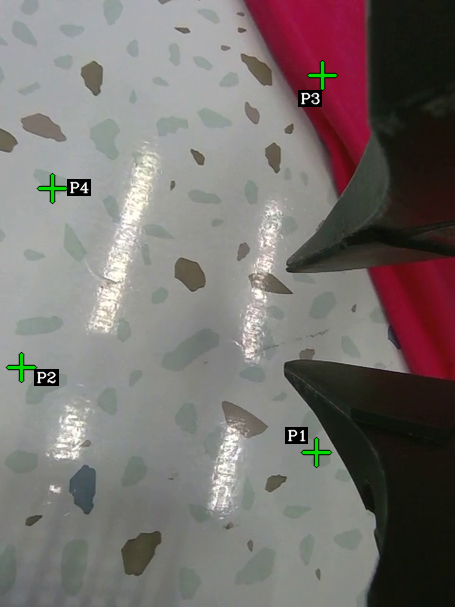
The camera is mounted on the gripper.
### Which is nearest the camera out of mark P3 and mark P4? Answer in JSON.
{"estimate": "mark P4"}

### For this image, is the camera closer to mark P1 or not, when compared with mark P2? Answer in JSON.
{"estimate": false}

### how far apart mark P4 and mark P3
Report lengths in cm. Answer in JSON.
{"estimate_cm": 17.8}

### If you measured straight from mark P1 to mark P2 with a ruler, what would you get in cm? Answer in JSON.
{"estimate_cm": 15.3}

